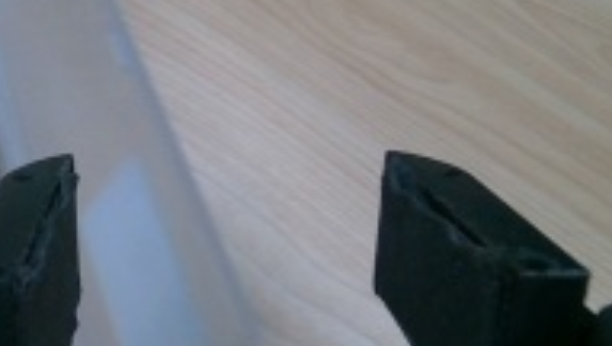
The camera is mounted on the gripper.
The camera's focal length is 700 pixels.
Depth to point x=155, y=261, please.
A. 27.8cm
B. 17.0cm
Answer:
B.
Guess how far point x=318, y=219 is from the lens.
A. 50.8cm
B. 12.0cm
C. 24.7cm
Answer:
C.
Based on this photo, what's the distance between point x=14, y=309 and point x=309, y=56?
A. 23.2cm
B. 46.3cm
Answer:
A.
Work out how far point x=280, y=43 is from the camera's viewpoint.
A. 14.9cm
B. 29.0cm
C. 56.5cm
D. 109.9cm
Answer:
B.
